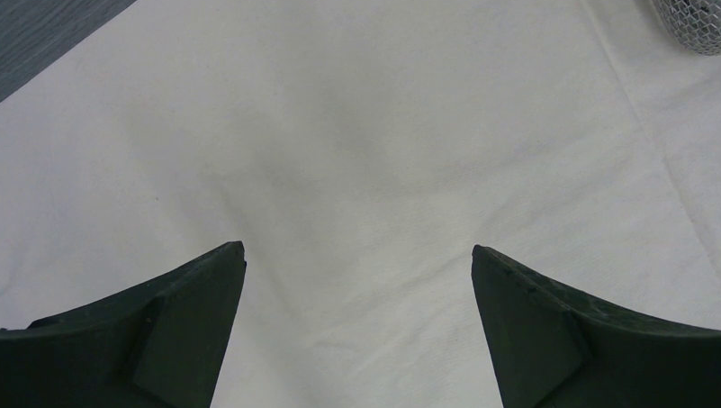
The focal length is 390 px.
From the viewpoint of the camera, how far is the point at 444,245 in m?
0.299

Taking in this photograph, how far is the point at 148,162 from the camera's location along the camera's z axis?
0.319m

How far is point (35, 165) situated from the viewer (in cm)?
33.1

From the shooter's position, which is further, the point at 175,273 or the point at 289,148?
the point at 289,148

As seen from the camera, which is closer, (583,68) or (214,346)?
(214,346)

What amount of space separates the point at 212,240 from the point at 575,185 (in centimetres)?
28.5

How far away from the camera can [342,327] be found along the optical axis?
0.318 m

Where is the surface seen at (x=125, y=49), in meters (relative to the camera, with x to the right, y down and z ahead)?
(-0.187, -0.122, 0.308)

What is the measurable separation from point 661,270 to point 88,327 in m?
0.345

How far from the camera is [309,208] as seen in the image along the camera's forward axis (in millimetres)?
308

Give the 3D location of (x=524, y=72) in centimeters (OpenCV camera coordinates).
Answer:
(11.7, -9.4, 27.5)

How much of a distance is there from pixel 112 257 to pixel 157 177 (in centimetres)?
8.4

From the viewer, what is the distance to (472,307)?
0.303m

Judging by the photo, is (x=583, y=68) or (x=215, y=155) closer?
(x=583, y=68)

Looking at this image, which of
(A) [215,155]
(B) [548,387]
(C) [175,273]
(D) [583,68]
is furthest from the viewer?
(A) [215,155]

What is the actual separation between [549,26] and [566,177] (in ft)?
0.351

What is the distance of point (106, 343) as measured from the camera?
70 millimetres

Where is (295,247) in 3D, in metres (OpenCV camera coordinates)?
(-0.052, 0.035, 0.314)

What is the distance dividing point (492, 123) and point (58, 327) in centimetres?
27.3

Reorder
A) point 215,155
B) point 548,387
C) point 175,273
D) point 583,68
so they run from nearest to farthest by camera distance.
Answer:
1. point 548,387
2. point 175,273
3. point 583,68
4. point 215,155

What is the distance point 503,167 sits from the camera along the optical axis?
28.5cm

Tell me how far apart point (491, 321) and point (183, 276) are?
0.095 meters

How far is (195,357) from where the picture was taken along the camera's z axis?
0.349 feet
